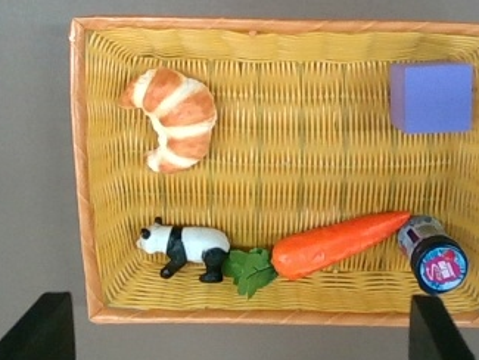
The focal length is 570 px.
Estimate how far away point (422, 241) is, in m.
0.513
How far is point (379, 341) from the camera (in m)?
0.603
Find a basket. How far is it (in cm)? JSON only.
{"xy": [307, 154], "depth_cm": 57.4}
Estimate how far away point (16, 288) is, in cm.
59.1
